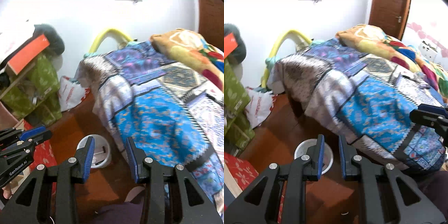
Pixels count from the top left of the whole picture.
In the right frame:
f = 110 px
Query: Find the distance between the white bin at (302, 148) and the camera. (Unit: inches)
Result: Estimated at 19.8 in.
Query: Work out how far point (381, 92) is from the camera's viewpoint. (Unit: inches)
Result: Estimated at 13.1 in.
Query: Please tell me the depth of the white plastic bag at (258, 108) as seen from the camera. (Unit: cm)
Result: About 65.2 cm from the camera.
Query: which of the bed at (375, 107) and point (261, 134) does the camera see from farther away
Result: Point (261, 134) is deeper.
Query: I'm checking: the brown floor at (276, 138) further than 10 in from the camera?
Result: Yes
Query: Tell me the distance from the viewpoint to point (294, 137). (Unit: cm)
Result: 68.9 cm from the camera.
